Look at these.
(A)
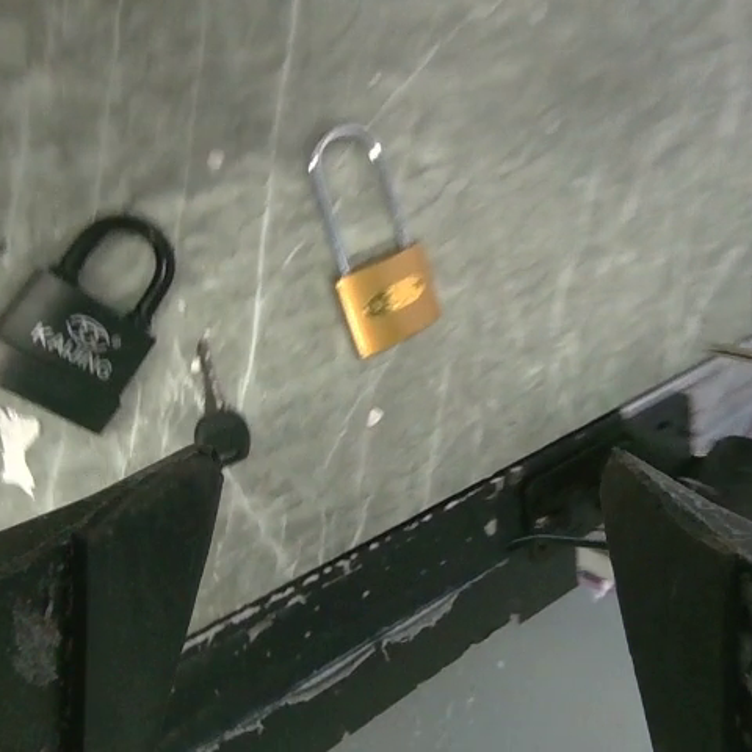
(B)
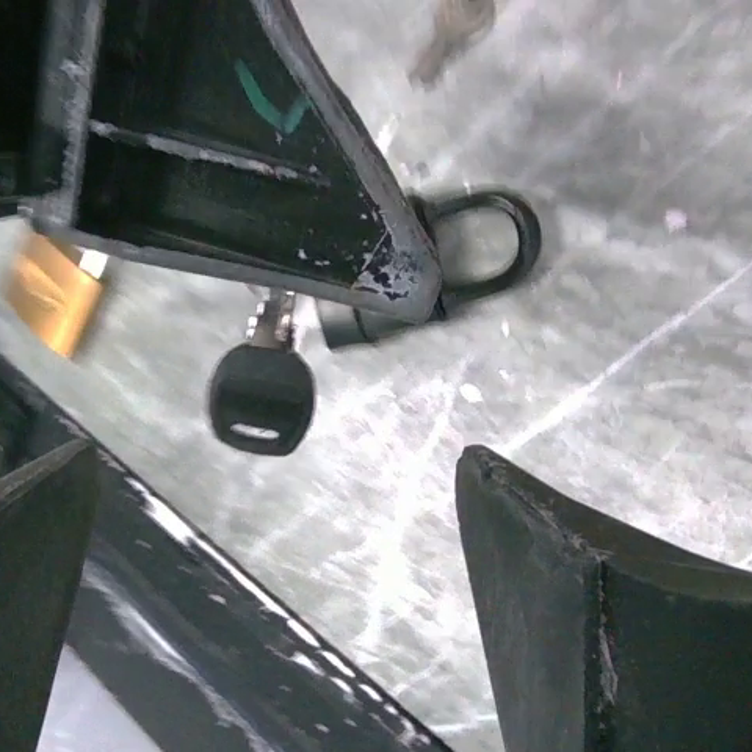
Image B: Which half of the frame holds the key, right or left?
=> Left.
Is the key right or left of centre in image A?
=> Left.
